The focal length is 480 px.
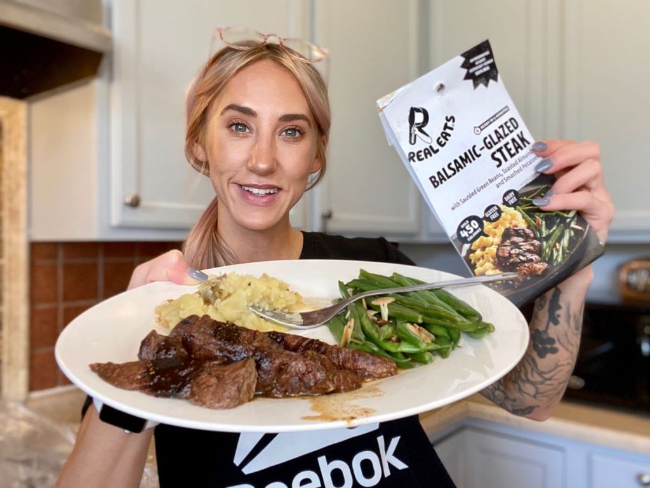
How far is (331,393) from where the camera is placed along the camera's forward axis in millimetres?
359

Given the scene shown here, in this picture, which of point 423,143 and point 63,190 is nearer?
point 423,143

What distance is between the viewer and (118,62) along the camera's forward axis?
79 centimetres

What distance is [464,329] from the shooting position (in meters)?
0.43

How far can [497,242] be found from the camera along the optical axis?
0.44 meters

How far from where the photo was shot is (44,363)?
101 centimetres

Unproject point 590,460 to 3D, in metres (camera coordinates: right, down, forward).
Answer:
(0.58, 0.47, 1.06)

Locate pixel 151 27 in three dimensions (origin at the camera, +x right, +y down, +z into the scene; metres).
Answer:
(-0.29, -0.37, 0.82)

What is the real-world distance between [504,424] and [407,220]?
0.57 metres

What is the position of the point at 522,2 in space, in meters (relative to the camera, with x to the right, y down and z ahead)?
(0.41, -0.50, 1.00)

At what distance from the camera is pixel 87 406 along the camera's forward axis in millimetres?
483

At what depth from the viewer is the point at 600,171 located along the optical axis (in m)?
0.50

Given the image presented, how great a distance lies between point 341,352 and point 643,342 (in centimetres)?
103

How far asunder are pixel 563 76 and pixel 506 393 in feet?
3.12

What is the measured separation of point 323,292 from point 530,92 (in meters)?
1.00

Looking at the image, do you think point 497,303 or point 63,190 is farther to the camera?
point 63,190

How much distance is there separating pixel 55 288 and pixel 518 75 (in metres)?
1.15

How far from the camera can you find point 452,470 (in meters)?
1.15

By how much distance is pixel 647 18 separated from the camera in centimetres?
117

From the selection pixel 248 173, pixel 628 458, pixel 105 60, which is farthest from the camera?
pixel 628 458

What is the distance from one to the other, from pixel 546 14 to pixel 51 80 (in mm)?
1069

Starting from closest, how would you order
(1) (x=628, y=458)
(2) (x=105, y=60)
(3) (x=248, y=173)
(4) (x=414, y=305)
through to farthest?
1. (3) (x=248, y=173)
2. (4) (x=414, y=305)
3. (2) (x=105, y=60)
4. (1) (x=628, y=458)
